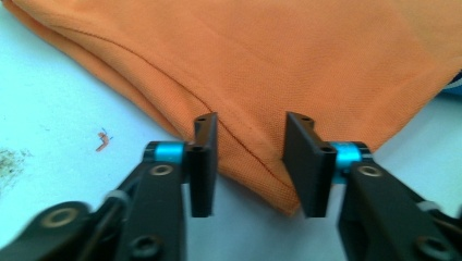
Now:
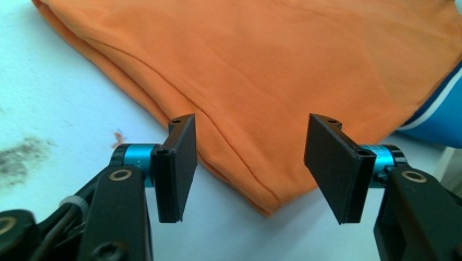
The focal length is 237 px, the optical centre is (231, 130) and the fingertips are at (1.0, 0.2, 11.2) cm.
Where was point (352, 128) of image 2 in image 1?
[384, 95]
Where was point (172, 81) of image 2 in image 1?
[158, 64]
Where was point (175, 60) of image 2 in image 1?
[160, 39]
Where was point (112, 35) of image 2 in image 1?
[84, 19]
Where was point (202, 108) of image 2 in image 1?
[195, 93]
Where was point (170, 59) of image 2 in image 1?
[154, 39]
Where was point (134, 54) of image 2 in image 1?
[111, 38]
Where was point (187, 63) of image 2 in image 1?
[175, 41]
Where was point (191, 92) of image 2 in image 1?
[181, 76]
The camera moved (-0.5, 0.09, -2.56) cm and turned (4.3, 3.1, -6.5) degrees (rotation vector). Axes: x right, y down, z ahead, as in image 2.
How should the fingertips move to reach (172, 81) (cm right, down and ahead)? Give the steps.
In image 1: (158, 64)
Lens distortion: small
Corrected for the turn = (158, 64) rotated by (-4.3, -3.1, 6.5) degrees = (152, 73)
Shift in x = 152 − 172 = -20 px
Pixels from centre = 152 − 231 = -79 px
Depth = (focal length × move right − pixels from centre × move ahead) ÷ shift = (237 × (-0.5) − (-79) × (-2.56)) ÷ (-20) = (-118.5 − 202.24) ÷ (-20) = -320.74 ÷ (-20) = 16.0 cm
Right of the camera = (x − centre x) × depth ÷ focal length = (172 − 231) × 16.0 ÷ 237 = -4.0 cm
Down from the camera = (y − centre y) × depth ÷ focal length = (81 − 130) × 16.0 ÷ 237 = -3.3 cm
From the fingertips = (right, down, depth) − fingertips = (-4.0, -3.3, 16.0) − (1.0, 0.2, 11.2) = (-5.0, -3.5, 4.8) cm
Between the fingers? no
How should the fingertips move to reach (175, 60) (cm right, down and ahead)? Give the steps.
In image 1: (160, 39)
Lens distortion: small
Corrected for the turn = (160, 39) rotated by (-4.3, -3.1, 6.5) degrees = (158, 50)
Shift in x = 158 − 175 = -17 px
Pixels from centre = 158 − 231 = -73 px
Depth = (focal length × move right − pixels from centre × move ahead) ÷ shift = (237 × (-0.5) − (-73) × (-2.56)) ÷ (-17) = (-118.5 − 186.88) ÷ (-17) = -305.38 ÷ (-17) = 18.0 cm
Right of the camera = (x − centre x) × depth ÷ focal length = (175 − 231) × 18.0 ÷ 237 = -4.3 cm
Down from the camera = (y − centre y) × depth ÷ focal length = (60 − 130) × 18.0 ÷ 237 = -5.3 cm
From the fingertips = (right, down, depth) − fingertips = (-4.3, -5.3, 18.0) − (1.0, 0.2, 11.2) = (-5.3, -5.5, 6.8) cm
Between the fingers? no
